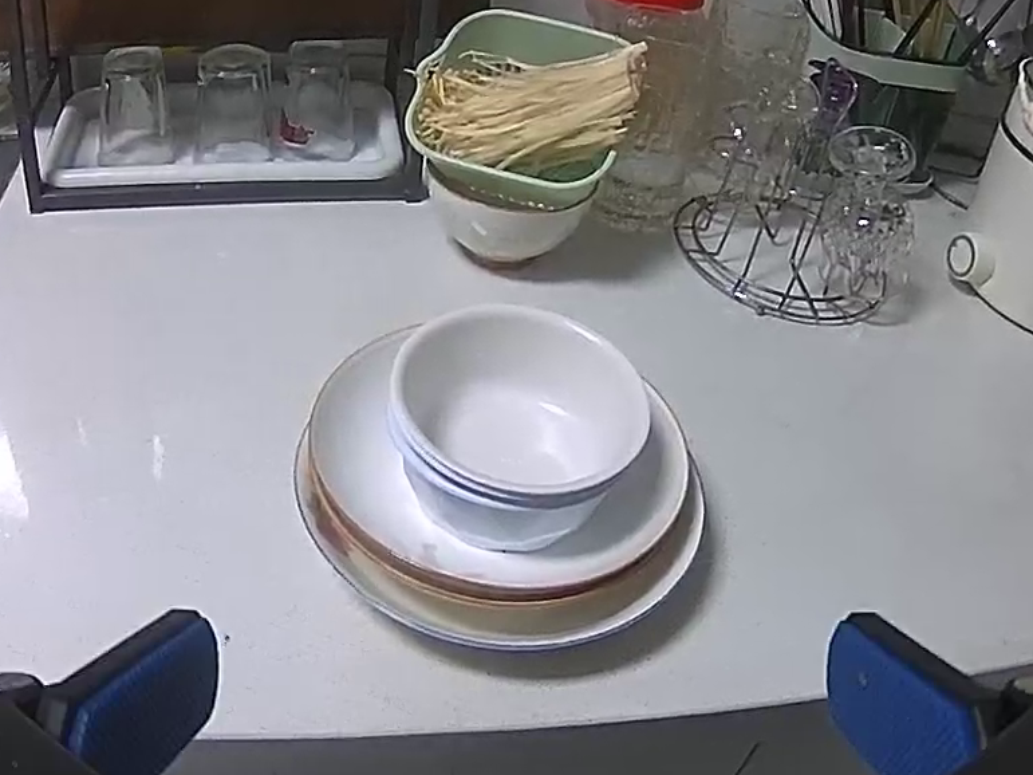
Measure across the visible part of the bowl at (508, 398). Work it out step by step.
Actual span ≈ 12.2 cm
Edge pixels: (390, 381), (648, 429)
Span in pixels = √((648 − 390)² + (429 − 381)²) = 262 px
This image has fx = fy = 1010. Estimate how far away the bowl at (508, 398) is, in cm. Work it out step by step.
Distance from the camera = focal length × actual span ÷ span in pixels = 1010 × 12.2 ÷ 262 = 47.0 cm
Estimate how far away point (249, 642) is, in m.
0.432
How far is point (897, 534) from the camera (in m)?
0.545
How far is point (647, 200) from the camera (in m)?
0.733
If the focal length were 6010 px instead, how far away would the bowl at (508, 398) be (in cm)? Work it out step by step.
Distance from the camera = focal length × actual span ÷ span in pixels = 6010 × 12.2 ÷ 262 = 279.9 cm
